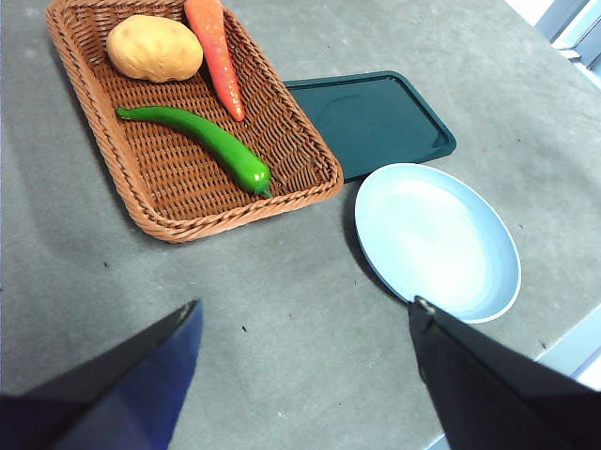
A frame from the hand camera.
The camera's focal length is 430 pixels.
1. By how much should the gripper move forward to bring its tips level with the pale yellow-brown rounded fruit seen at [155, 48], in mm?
Something like 338 mm.
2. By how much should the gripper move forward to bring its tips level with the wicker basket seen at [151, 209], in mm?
Something like 181 mm.
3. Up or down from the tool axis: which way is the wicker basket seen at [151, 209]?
In the end effector's frame, pointing straight at the wicker basket seen at [151, 209] requires the gripper to move down.
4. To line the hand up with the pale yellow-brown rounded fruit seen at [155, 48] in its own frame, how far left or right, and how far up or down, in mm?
Shift 148 mm to the left and 88 mm up.
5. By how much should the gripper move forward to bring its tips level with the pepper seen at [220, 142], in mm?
Something like 297 mm.
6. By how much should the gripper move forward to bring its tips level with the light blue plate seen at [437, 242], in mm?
Something like 330 mm.
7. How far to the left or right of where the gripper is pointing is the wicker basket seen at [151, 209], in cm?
Probably 11.3 cm to the left.
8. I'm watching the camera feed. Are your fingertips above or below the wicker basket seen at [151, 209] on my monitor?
The fingertips appear below the wicker basket seen at [151, 209] in the 2D image.
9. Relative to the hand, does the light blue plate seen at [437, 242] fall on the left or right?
Right for the light blue plate seen at [437, 242].
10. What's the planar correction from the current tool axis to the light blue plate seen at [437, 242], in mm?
To line the gripper up with the light blue plate seen at [437, 242] in its own frame, it should move 146 mm to the right and 115 mm down.
